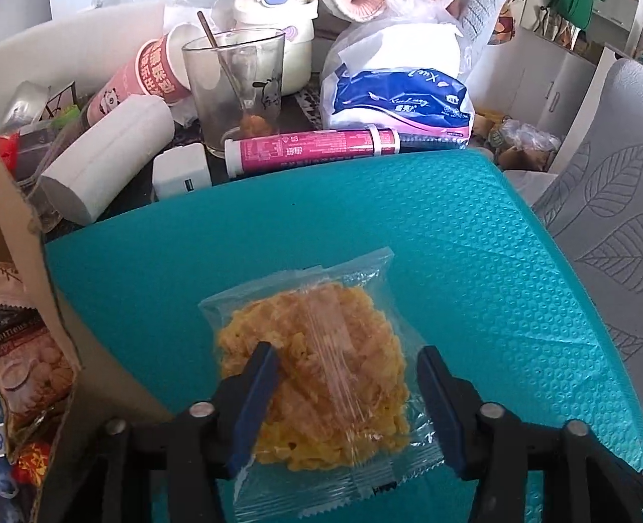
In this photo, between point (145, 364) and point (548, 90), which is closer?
point (145, 364)

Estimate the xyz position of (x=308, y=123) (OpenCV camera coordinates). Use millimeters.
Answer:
(-16, -150, 313)

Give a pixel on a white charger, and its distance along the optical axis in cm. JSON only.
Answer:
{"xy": [179, 177], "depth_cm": 21.7}

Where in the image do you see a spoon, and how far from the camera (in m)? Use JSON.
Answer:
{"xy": [208, 30], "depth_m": 0.210}

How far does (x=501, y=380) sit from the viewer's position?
0.137 metres

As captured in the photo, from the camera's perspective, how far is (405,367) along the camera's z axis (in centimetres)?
13.2

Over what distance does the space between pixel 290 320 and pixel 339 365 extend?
0.029 metres

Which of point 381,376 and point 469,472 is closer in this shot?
point 469,472

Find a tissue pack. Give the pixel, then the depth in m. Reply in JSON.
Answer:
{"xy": [395, 95], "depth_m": 0.246}

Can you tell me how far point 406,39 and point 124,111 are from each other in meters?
0.266

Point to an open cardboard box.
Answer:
(18, 254)

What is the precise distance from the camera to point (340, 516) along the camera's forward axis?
0.102m

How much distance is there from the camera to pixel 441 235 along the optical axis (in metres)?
0.195

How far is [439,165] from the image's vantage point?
232 millimetres

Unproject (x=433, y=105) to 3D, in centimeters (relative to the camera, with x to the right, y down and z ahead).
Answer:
(10.5, -15.2, 25.6)

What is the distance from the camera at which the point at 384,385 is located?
117 millimetres

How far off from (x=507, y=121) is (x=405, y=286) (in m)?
1.680

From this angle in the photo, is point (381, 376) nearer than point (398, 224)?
Yes

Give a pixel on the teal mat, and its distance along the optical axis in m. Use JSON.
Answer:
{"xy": [445, 243], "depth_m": 0.191}

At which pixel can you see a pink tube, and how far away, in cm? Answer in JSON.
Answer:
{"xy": [310, 151], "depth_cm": 23.6}

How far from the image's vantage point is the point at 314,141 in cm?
23.6

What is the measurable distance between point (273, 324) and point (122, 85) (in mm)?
311

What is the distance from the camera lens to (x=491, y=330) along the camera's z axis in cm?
15.5
